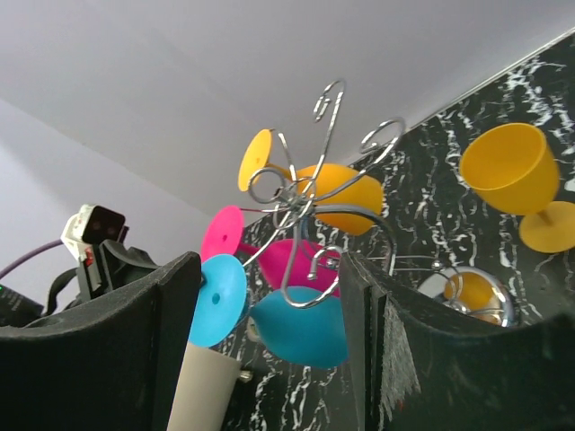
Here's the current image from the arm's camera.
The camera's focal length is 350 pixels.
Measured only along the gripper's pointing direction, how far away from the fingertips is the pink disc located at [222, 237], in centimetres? 14.5 cm
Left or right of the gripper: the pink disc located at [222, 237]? left
